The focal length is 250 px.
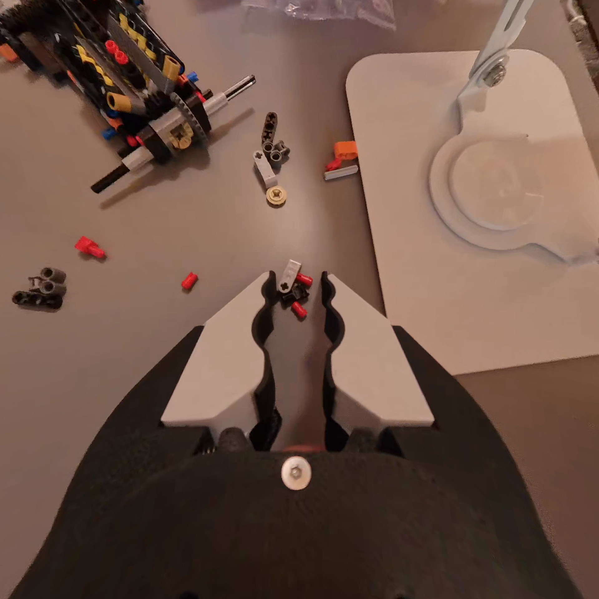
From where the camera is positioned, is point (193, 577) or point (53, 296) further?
point (53, 296)

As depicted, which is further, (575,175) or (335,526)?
(575,175)

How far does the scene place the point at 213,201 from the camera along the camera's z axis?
0.529ft

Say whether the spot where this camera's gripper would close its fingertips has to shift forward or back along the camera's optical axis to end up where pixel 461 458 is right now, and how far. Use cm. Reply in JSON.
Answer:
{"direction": "back", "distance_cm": 9.7}

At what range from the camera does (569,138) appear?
7.10 inches

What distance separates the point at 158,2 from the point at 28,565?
35.1 cm

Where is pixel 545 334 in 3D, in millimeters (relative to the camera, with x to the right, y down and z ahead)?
(153, 22, 156)

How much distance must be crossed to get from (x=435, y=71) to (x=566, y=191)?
12.6cm

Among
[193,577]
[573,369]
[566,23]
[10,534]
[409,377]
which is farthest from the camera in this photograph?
[566,23]

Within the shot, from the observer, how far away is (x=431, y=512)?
0.04 meters

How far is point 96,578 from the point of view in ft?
0.12

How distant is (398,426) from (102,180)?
0.19 meters

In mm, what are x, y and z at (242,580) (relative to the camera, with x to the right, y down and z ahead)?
(-8, 42, 38)

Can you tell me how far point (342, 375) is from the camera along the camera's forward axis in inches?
2.93

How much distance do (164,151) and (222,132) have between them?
4.2 cm

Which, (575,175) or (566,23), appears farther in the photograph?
(566,23)

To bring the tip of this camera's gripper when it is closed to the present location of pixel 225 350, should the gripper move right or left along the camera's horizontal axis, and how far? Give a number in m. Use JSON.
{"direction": "left", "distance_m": 0.025}

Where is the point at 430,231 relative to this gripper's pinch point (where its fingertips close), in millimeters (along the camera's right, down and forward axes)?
(85, -30, 11)

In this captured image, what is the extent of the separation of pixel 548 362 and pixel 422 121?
17.9 cm

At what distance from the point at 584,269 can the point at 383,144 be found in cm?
15.6

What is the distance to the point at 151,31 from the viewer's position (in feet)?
0.46

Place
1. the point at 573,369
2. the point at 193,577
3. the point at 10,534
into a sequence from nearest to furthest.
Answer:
the point at 193,577 < the point at 10,534 < the point at 573,369

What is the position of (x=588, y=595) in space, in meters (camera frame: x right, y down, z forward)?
(0.157, 0.160, 0.136)

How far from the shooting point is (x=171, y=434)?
60 millimetres

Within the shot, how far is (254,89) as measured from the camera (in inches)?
6.94

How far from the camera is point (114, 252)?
152 mm

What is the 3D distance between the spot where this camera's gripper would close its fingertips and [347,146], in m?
0.09
